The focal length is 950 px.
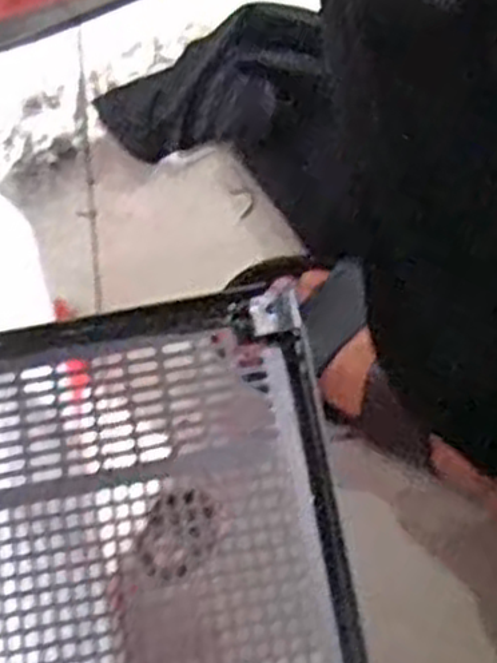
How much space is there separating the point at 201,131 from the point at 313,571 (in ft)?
1.258

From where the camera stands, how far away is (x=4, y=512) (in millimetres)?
336

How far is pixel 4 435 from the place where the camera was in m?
0.340

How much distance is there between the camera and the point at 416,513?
0.625 meters

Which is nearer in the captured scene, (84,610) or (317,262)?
(84,610)

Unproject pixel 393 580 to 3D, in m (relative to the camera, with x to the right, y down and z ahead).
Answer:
(0.090, 0.152, 0.619)

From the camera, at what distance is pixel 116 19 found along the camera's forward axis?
66.6 cm

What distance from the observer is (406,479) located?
627 mm

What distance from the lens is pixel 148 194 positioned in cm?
64.8

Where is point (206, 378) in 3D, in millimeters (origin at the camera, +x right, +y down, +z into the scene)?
(-15, 16, 344)

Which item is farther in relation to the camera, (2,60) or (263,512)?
(2,60)

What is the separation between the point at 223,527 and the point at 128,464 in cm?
3.9

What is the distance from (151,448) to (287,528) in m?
0.054

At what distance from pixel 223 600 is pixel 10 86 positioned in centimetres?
45.3

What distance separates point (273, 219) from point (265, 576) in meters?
0.350

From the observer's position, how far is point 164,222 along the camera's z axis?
0.649 meters

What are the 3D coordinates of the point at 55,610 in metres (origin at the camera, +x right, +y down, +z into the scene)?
(-0.063, 0.090, 0.332)

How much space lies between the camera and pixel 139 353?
0.345 m

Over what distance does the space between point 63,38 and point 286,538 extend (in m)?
0.454

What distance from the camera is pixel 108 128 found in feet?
2.150

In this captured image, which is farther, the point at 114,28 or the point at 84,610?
the point at 114,28
